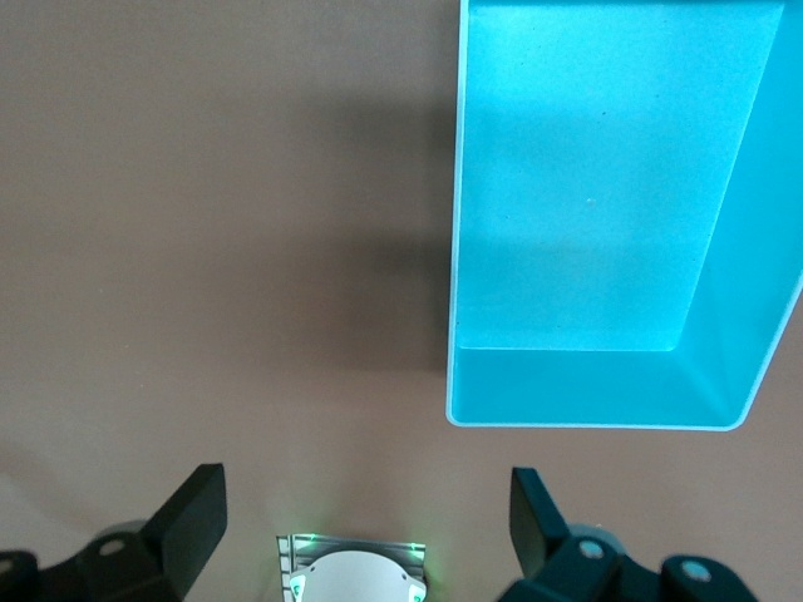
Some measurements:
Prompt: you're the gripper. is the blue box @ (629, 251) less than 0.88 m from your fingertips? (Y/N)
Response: Y

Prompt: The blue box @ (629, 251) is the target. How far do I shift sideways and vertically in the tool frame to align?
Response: right by 0.214 m; up by 0.074 m

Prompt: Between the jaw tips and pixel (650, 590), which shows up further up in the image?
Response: the jaw tips

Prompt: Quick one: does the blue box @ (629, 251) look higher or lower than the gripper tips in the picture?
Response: higher

